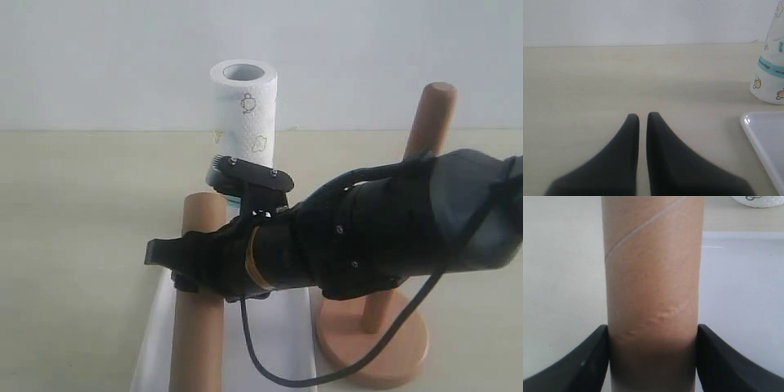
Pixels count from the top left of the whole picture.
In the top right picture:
Left or right: which way must the jaws travel to line up with the roll at pixel <770, 73>? Reply in plain English. Answer: Should be right.
Quick one: depth of the roll at pixel <770, 73> (millimeters)? Reply in plain English. Answer: Looks like 402 millimeters.
